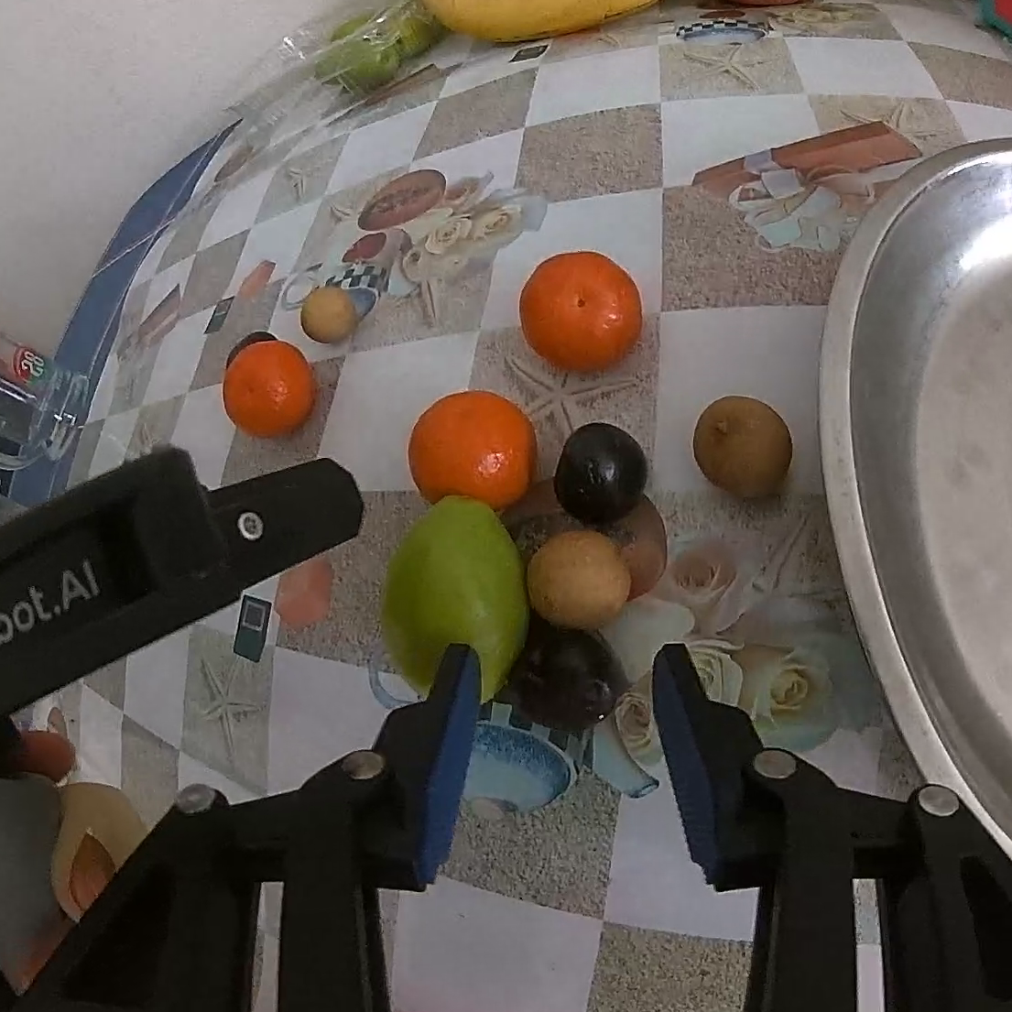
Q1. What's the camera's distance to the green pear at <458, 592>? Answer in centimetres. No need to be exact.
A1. 13 cm

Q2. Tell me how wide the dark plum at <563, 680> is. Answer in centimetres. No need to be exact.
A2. 3 cm

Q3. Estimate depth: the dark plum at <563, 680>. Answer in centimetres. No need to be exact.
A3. 13 cm

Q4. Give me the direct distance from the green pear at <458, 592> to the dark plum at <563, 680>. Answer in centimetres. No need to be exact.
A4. 3 cm

